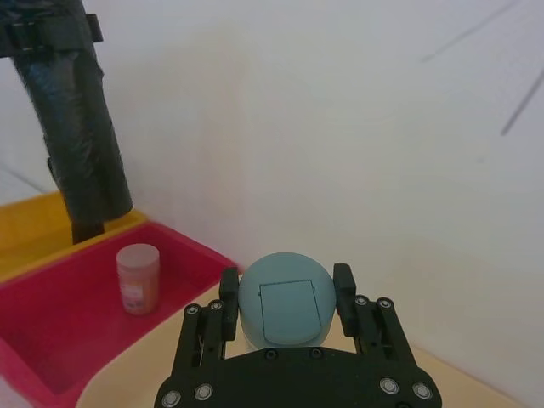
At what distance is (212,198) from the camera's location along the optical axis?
1.451 feet

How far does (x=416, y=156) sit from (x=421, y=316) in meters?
0.163

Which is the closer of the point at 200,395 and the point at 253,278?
the point at 200,395

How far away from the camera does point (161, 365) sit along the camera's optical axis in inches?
12.89

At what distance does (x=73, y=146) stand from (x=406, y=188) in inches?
10.89

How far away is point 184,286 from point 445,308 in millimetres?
334

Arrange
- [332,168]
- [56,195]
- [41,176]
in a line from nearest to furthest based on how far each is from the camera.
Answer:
[332,168]
[56,195]
[41,176]

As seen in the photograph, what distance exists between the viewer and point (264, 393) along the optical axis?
0.099m

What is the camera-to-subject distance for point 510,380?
307 millimetres

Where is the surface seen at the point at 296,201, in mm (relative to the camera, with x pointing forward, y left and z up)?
(375, -29, 3)

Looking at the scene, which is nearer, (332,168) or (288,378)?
(288,378)

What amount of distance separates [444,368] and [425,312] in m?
0.056

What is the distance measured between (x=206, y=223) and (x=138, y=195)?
0.140 meters

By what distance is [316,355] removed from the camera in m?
0.111

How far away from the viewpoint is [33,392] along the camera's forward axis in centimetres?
26.0

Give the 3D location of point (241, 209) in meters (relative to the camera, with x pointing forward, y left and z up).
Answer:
(0.421, 0.036, -0.007)

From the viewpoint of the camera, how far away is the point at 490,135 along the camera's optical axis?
25.8 cm

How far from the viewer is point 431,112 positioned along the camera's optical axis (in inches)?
10.87

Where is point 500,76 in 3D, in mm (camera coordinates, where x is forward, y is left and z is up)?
(244, -169, 94)

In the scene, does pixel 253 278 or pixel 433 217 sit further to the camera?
pixel 433 217

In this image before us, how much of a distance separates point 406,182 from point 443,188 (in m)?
0.031

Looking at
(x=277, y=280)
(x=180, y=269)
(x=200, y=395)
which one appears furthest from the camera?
(x=180, y=269)

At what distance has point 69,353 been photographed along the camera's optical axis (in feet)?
1.205
